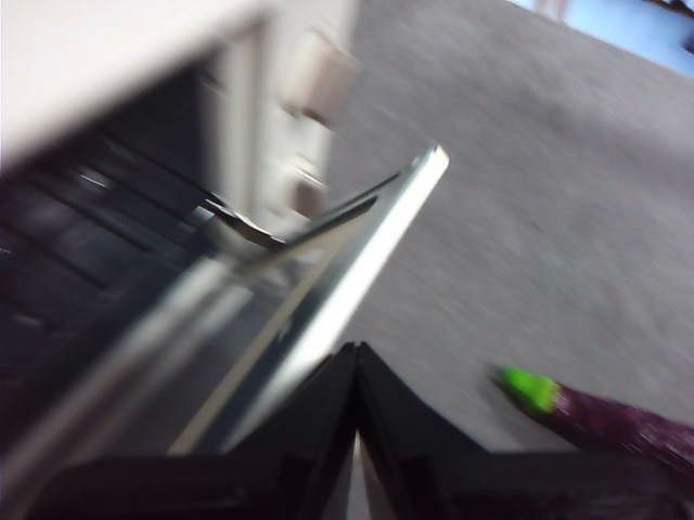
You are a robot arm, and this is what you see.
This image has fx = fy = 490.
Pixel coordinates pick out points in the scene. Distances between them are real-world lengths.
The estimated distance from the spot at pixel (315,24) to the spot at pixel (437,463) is 0.180 meters.
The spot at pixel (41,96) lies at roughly 0.119 meters from the camera.
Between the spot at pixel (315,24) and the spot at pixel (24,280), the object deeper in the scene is the spot at pixel (24,280).
